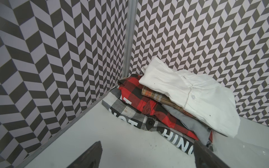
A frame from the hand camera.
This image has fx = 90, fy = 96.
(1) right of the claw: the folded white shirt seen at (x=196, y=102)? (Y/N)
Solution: Y
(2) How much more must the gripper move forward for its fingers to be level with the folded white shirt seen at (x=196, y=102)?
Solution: About 135 mm, forward only.
